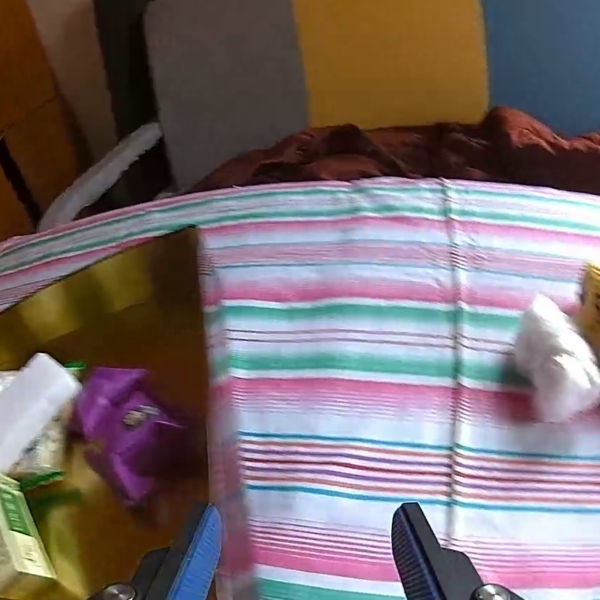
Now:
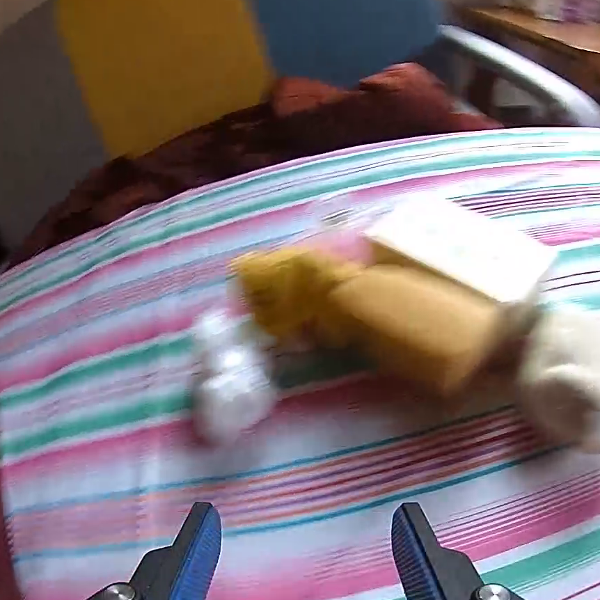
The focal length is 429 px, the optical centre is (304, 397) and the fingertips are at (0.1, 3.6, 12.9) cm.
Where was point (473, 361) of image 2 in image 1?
out of view
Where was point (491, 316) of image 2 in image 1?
out of view
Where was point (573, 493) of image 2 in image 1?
out of view
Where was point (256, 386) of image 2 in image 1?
[594, 379]
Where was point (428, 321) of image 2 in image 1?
out of view
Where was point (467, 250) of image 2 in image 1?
out of view
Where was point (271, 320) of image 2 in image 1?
[594, 326]
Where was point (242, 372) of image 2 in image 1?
[584, 362]
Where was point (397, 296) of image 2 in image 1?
out of view
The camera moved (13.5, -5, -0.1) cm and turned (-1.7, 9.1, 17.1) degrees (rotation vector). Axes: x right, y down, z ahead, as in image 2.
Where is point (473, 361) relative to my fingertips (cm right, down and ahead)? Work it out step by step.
Same point in image 1: out of view, so can't triangulate
Depth ≈ 18.4 cm
Right of the camera ≈ 7.7 cm
Down from the camera ≈ -1.6 cm
From the fingertips = (right, down, depth) - fingertips = (7.7, -1.6, 18.4) - (0.1, 3.6, 12.9) = (7.6, -5.2, 5.5) cm
Between the fingers? no
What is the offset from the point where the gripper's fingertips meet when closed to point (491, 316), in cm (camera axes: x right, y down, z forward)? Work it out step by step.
Same point in image 1: out of view, so can't triangulate
Depth ≈ 17.5 cm
Right of the camera ≈ 8.3 cm
Down from the camera ≈ -3.6 cm
From the fingertips = (right, down, depth) - fingertips = (8.3, -3.6, 17.5) - (0.1, 3.6, 12.9) = (8.2, -7.2, 4.6) cm
Between the fingers? no
